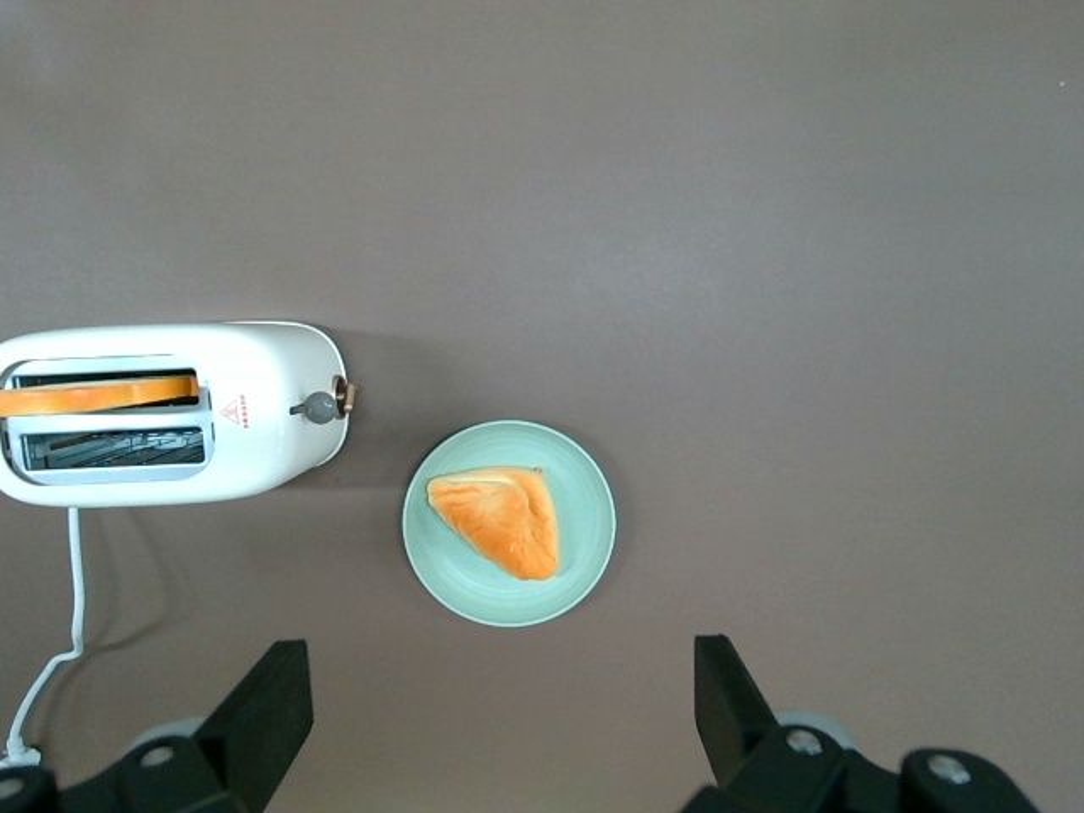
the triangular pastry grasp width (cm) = 9.2
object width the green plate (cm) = 20.1
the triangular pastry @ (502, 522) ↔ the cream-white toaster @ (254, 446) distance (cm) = 22.2
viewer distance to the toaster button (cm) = 49.3
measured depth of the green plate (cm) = 62.8
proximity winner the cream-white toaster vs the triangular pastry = cream-white toaster
